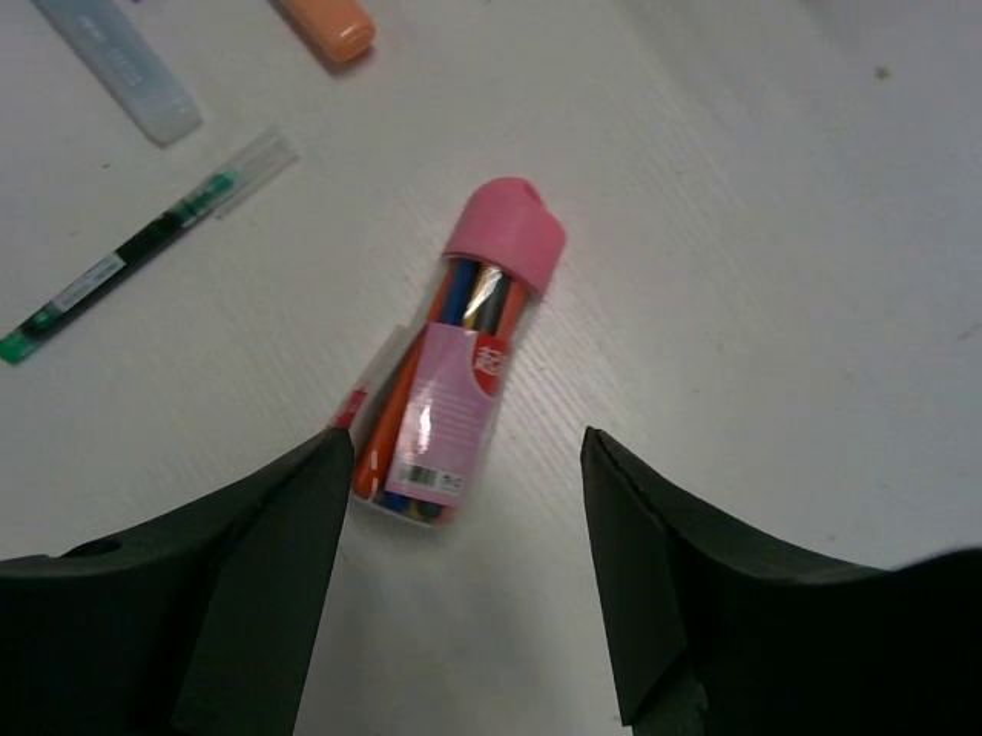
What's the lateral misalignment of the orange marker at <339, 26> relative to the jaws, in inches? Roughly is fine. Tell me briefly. 2 in left, roughly.
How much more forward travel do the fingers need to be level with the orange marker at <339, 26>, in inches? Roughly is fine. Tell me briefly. Looks like 7 in.
